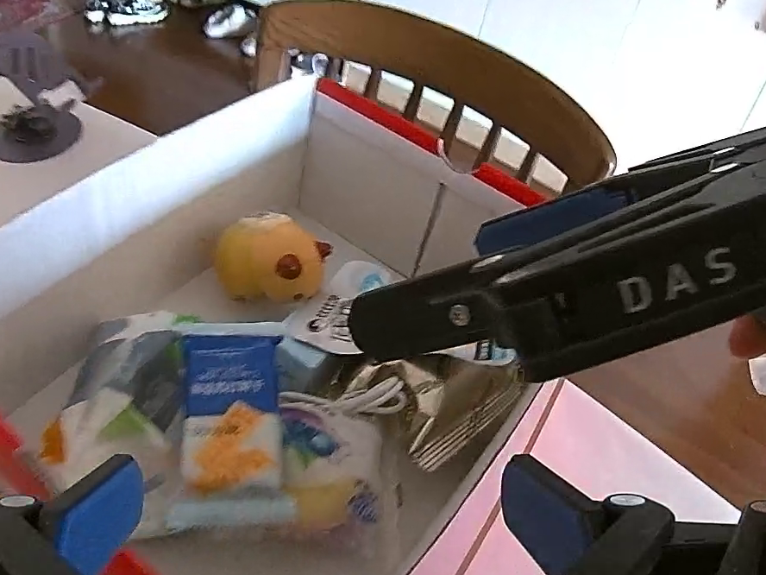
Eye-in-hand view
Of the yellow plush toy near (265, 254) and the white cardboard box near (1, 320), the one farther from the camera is the yellow plush toy.
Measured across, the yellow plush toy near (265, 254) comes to 2 in.
